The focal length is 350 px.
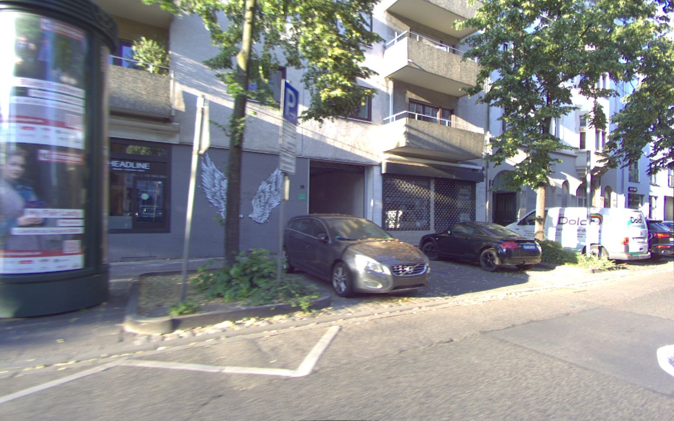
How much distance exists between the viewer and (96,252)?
17.3 ft

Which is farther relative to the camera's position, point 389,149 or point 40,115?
point 389,149

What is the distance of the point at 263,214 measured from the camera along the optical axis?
11963 millimetres

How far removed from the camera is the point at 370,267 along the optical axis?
6121mm

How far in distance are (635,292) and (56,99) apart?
1061 centimetres

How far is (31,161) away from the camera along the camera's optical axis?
4.66m

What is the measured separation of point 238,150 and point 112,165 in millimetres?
5520

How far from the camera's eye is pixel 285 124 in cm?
568

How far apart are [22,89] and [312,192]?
14.6 metres

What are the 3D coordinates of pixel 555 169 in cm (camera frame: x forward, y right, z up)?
(2148, 1339, 260)

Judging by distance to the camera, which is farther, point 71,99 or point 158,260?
point 158,260

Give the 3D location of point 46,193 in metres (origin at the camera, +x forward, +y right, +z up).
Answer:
(4.74, -4.02, 0.25)

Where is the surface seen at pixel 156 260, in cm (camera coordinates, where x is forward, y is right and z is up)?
(1004, -533, -131)

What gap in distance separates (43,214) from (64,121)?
4.22 feet

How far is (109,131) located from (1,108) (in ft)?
18.2

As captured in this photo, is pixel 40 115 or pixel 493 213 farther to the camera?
pixel 493 213

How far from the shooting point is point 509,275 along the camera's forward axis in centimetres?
889

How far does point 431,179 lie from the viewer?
631 inches

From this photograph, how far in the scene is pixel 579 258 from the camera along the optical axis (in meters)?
10.4

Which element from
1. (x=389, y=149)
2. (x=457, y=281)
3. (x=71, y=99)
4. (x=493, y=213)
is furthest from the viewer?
(x=493, y=213)

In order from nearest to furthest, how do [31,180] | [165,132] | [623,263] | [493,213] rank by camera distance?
1. [31,180]
2. [165,132]
3. [623,263]
4. [493,213]

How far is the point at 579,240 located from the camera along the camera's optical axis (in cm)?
1221

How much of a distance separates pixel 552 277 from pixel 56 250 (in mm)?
10163
